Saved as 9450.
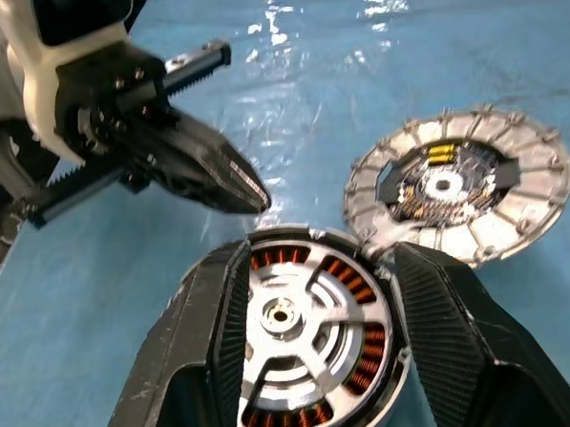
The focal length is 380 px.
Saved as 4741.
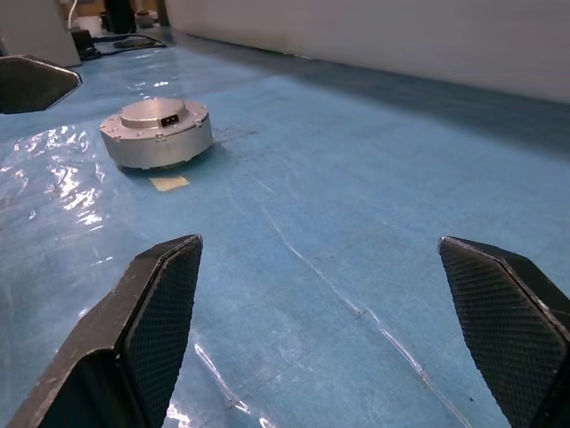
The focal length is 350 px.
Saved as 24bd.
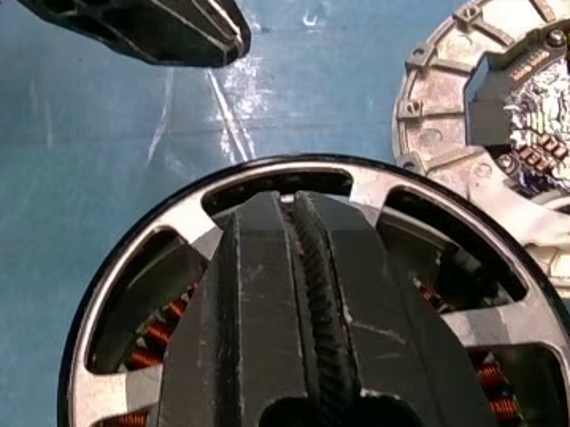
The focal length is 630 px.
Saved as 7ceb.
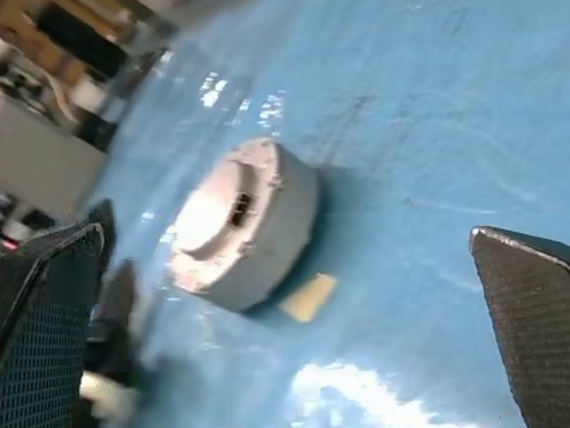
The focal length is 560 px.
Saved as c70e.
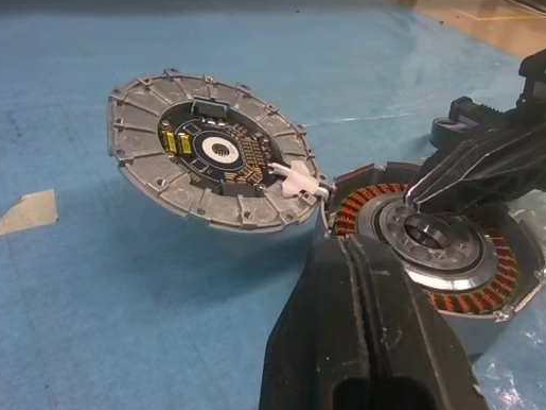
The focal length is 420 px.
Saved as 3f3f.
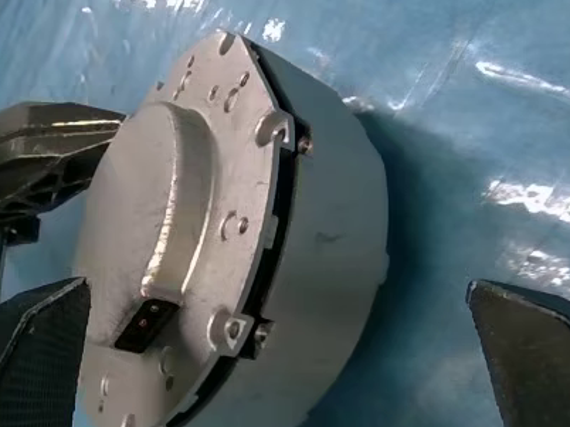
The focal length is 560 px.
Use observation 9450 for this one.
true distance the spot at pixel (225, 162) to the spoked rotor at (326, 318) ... 0.070 m.
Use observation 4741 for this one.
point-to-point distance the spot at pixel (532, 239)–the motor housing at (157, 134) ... 0.276 m.
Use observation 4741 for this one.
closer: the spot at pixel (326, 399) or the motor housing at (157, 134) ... The spot at pixel (326, 399).
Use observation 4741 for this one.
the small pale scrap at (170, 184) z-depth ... 0.289 m.
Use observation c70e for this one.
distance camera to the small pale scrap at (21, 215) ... 0.200 m.
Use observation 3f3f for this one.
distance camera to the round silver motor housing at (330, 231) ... 0.100 m.
